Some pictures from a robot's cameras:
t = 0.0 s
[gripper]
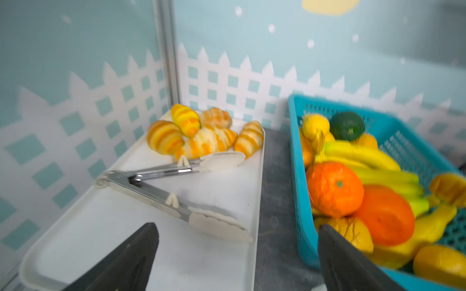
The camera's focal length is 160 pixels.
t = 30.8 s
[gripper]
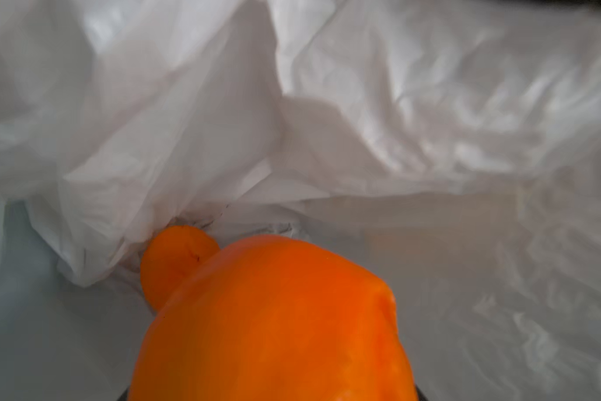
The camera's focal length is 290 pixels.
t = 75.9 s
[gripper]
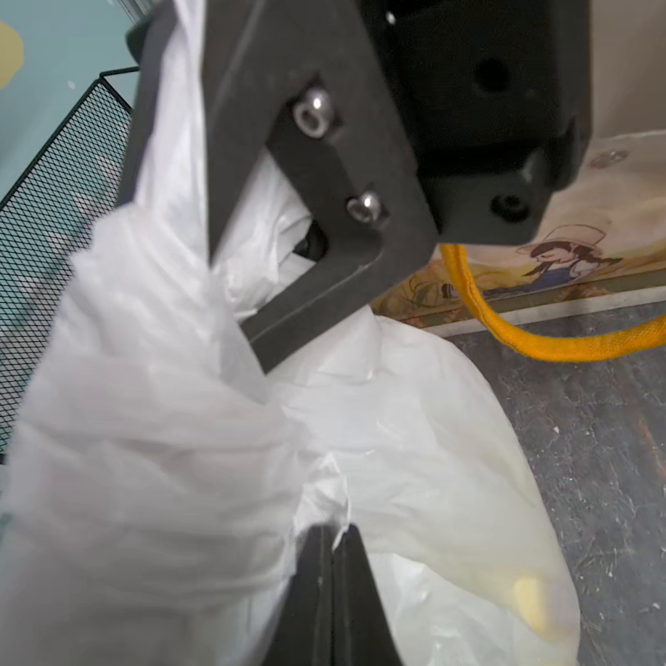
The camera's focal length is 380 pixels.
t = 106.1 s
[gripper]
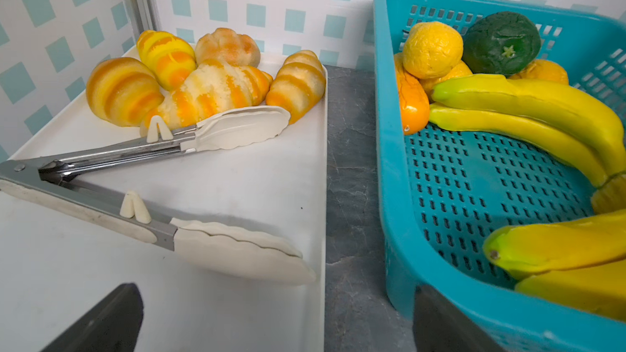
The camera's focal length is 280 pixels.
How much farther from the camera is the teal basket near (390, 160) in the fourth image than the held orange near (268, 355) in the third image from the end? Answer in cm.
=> 7.6 centimetres
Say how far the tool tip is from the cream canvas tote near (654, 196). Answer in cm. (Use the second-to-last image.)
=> 21.6 centimetres
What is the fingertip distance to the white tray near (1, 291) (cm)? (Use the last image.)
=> 19.7 centimetres
